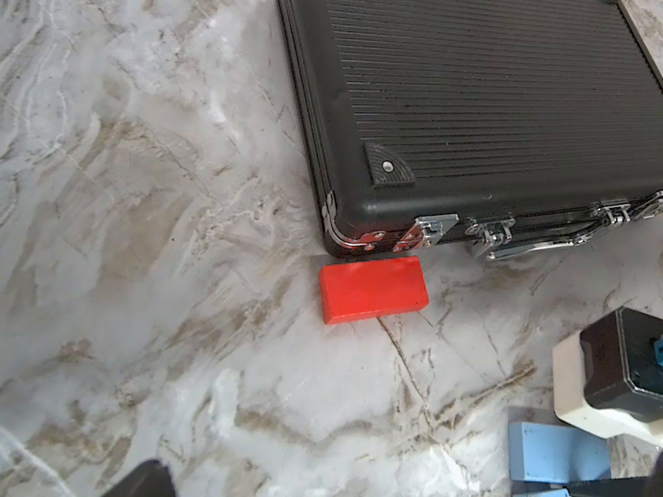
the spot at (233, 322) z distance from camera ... 26.8 cm
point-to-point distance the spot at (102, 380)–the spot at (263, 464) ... 8.4 cm
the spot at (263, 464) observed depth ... 24.7 cm
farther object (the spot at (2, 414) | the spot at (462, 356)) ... The spot at (462, 356)
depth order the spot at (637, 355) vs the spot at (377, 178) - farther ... The spot at (377, 178)
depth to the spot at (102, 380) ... 24.7 cm
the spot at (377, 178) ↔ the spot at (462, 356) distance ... 12.1 cm
